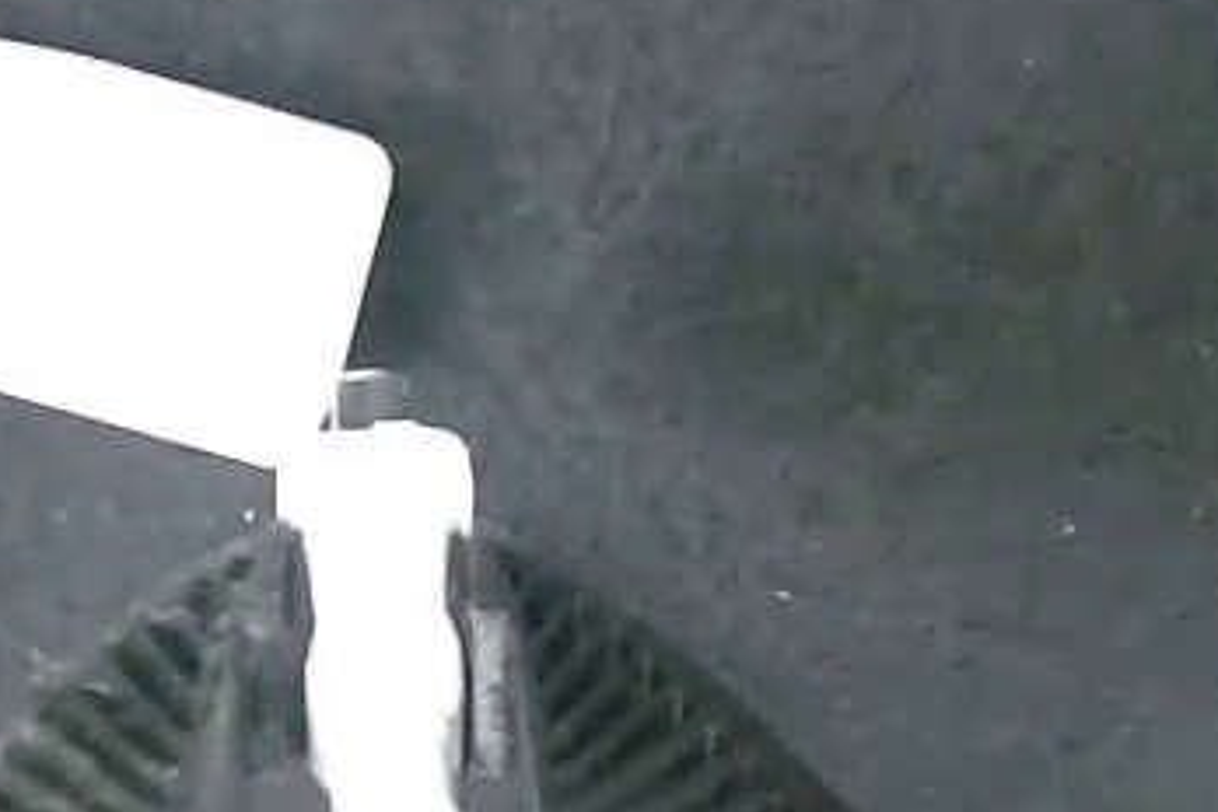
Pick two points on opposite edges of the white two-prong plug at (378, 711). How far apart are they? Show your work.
True size ≈ 1.2 cm
Edge pixels: (307, 712), (468, 711)
Apparent size = √((468 − 307)² + (712 − 711)²) = 161 px
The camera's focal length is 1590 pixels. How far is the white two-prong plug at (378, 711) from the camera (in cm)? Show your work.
Distance from the camera = focal length × true size ÷ apparent size = 1590 × 1.2 ÷ 161 = 11.9 cm
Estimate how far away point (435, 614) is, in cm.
12.5
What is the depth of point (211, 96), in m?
0.15
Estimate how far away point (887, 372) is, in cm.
16.4
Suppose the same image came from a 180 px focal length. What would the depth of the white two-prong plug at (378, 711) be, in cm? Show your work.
Distance from the camera = focal length × true size ÷ apparent size = 180 × 1.2 ÷ 161 = 1.3 cm
